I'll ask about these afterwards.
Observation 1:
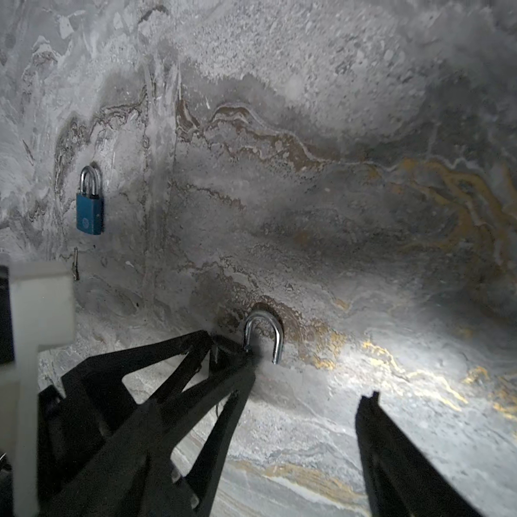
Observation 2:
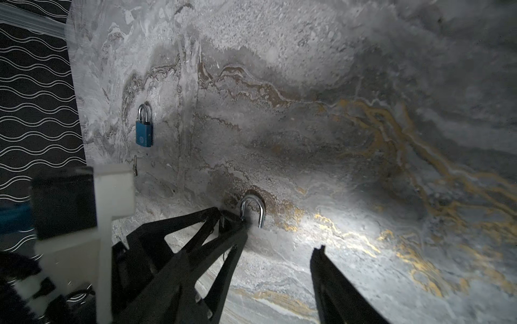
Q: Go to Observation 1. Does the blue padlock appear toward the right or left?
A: left
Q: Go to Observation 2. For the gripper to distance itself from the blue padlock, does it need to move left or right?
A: right
